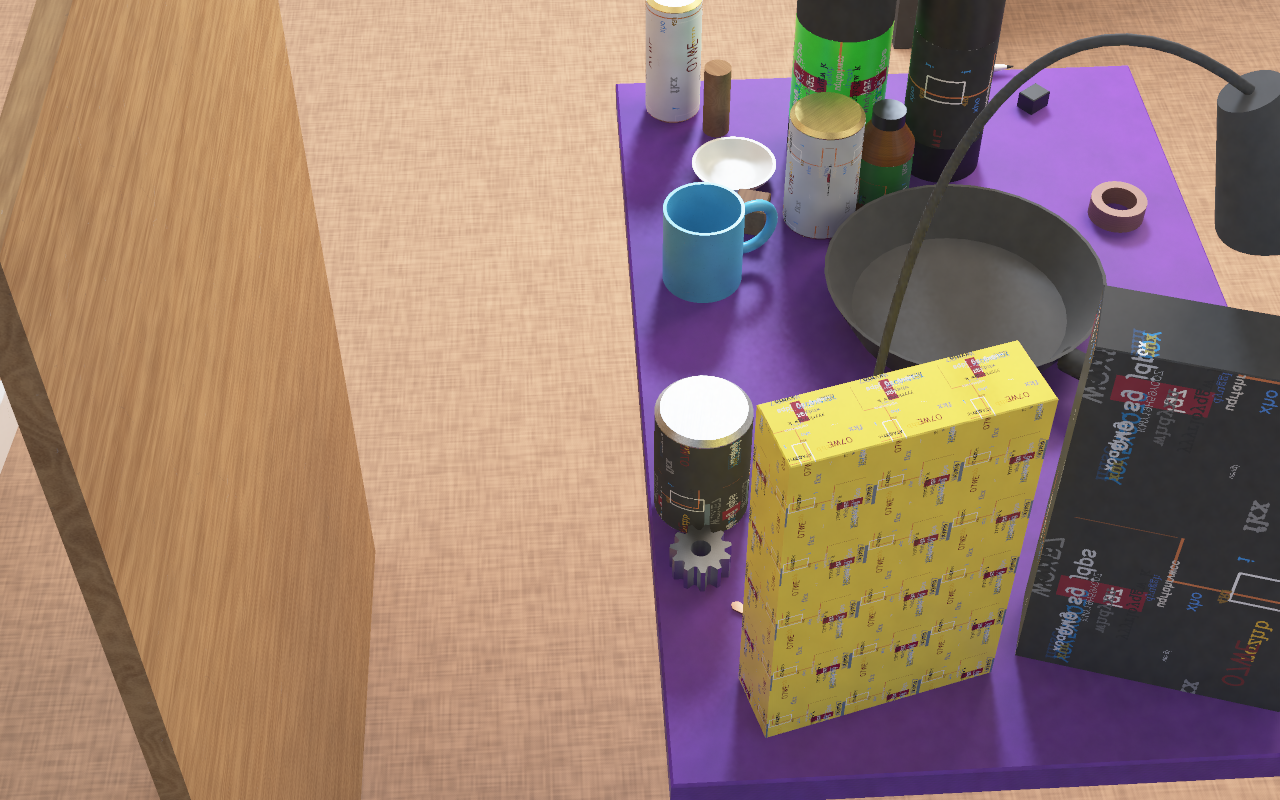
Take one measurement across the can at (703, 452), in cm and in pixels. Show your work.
Actual size ≈ 11.6 cm
Edge pixels: (703, 376), (703, 526)
Size in the image = 526 − 376 = 150 px
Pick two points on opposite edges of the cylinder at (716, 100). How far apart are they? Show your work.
Actual size ≈ 7.6 cm
Edge pixels: (715, 136), (718, 60)
Size in the image = √((718 − 715)² + (136 − 60)²) = 76 px
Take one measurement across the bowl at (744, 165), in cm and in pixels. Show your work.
Actual size ≈ 7.4 cm
Edge pixels: (697, 150), (771, 174)
Size in the image = √((771 − 697)² + (174 − 150)²) = 78 px
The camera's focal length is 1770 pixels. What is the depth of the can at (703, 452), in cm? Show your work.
Depth = focal length × actual size ÷ size in the image = 1770 × 11.6 ÷ 150 = 136.9 cm
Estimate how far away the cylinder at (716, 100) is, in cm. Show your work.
Depth = focal length × actual size ÷ size in the image = 1770 × 7.6 ÷ 76 = 177.0 cm
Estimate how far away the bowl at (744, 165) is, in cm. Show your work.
Depth = focal length × actual size ÷ size in the image = 1770 × 7.4 ÷ 78 = 167.9 cm
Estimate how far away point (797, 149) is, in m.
1.549
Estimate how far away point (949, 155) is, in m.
1.644
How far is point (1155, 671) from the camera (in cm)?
126.6
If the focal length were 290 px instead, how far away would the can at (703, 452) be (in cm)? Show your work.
Depth = focal length × actual size ÷ size in the image = 290 × 11.6 ÷ 150 = 22.4 cm
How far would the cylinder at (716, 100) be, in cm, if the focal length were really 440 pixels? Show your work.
Depth = focal length × actual size ÷ size in the image = 440 × 7.6 ÷ 76 = 44.0 cm
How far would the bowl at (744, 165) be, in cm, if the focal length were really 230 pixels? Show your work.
Depth = focal length × actual size ÷ size in the image = 230 × 7.4 ÷ 78 = 21.8 cm
